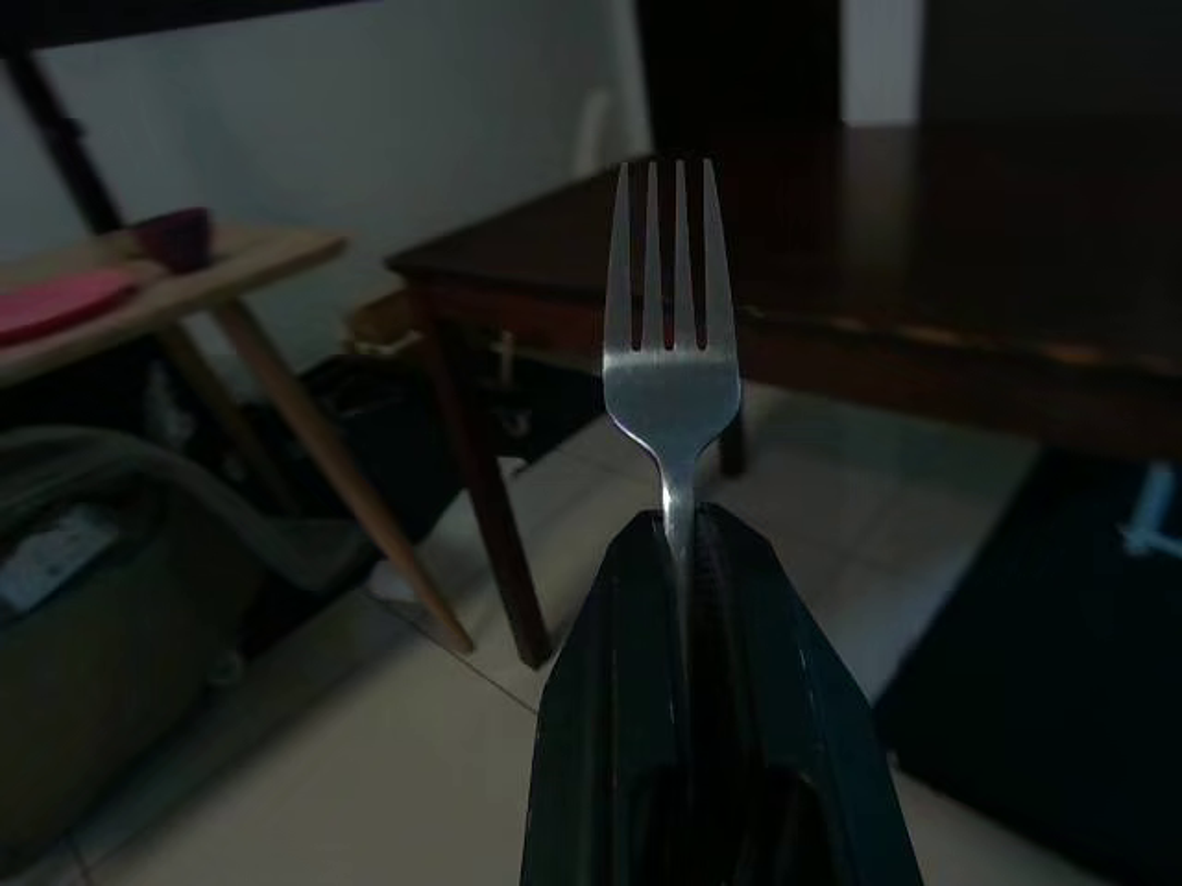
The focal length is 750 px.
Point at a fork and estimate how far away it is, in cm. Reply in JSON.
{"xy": [671, 397], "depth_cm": 11.8}
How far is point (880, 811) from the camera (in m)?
0.065
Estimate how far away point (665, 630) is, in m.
0.077
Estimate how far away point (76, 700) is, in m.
0.902
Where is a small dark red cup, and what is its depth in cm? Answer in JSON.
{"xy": [174, 239], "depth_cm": 83.6}
